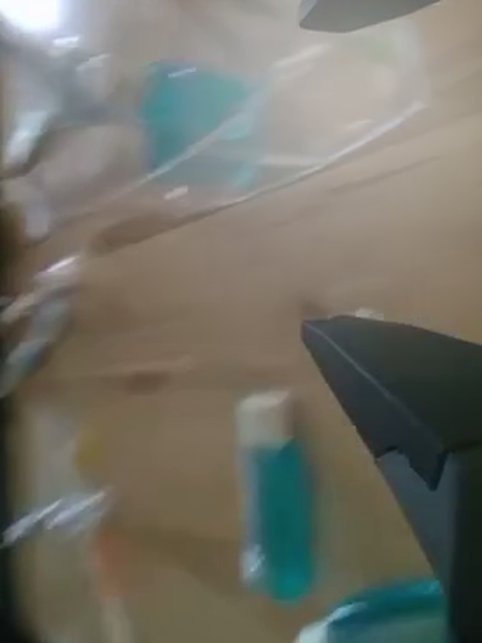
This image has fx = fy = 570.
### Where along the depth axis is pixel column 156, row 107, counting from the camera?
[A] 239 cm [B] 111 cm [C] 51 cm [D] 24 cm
D

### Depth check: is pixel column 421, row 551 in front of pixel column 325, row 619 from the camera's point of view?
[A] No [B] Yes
B

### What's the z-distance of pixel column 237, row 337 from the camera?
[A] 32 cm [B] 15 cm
A

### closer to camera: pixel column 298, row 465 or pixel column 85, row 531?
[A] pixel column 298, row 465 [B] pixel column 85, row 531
A

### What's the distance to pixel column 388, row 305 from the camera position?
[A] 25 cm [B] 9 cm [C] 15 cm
A

